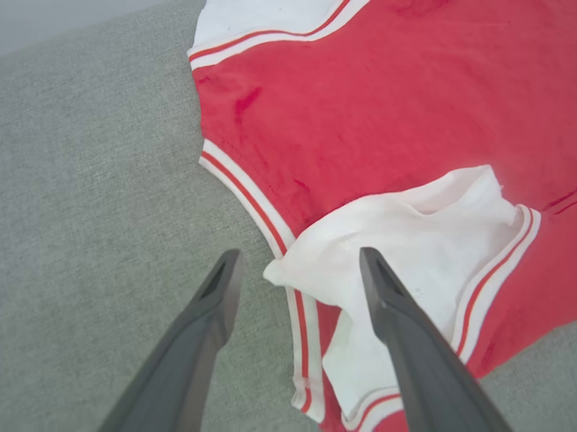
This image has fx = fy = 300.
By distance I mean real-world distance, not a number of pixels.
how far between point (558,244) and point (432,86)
approximately 14.1 centimetres
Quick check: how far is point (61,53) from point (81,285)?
approximately 20.8 centimetres
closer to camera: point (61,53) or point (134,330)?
point (134,330)
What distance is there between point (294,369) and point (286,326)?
approximately 2.4 centimetres
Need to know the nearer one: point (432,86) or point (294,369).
point (294,369)
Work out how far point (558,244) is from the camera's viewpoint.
approximately 17.9 centimetres
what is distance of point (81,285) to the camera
approximately 19.5 centimetres
